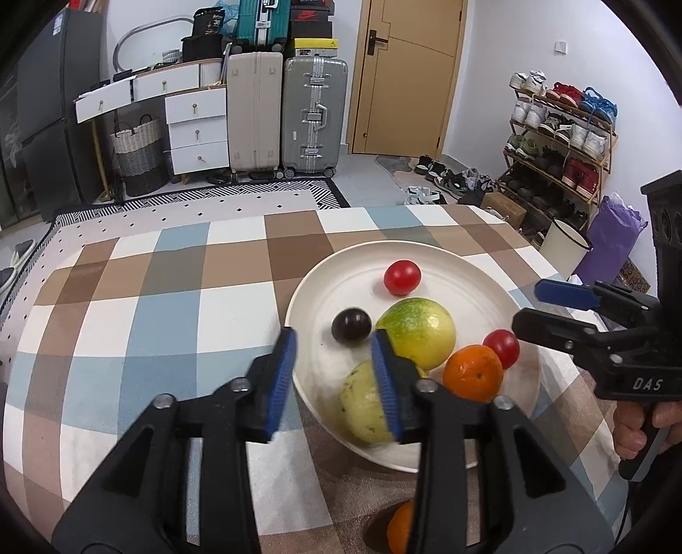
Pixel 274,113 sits 47.9 inches from the camera.
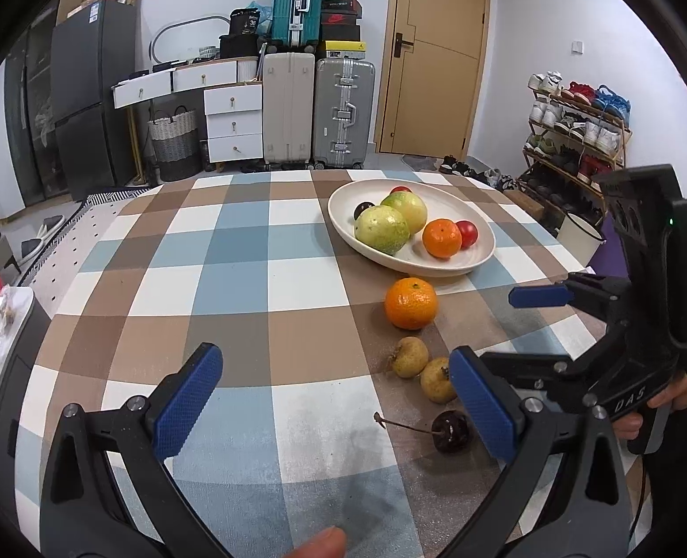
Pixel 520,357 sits 4.4 inches from the camera.
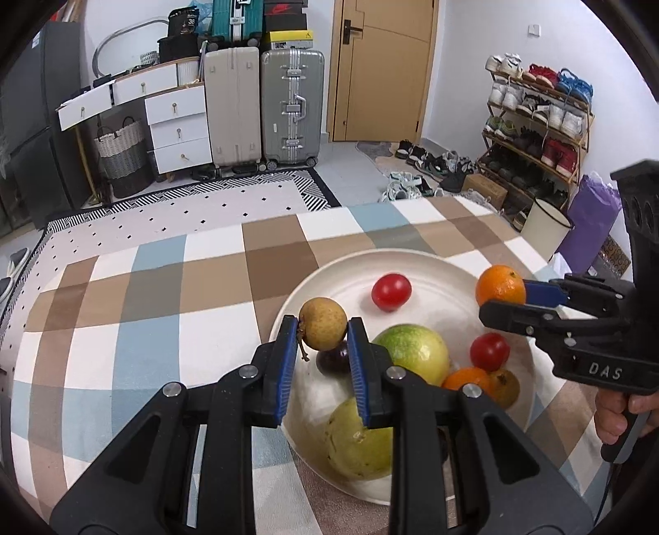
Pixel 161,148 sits 44.2 inches from the camera.
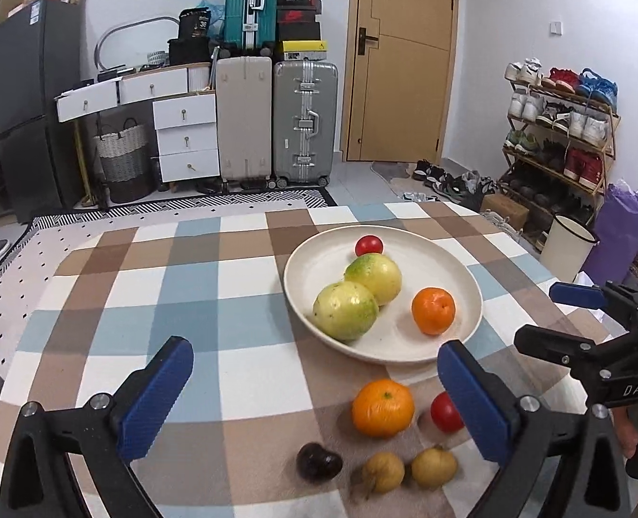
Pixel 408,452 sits 6.3 inches from the camera.
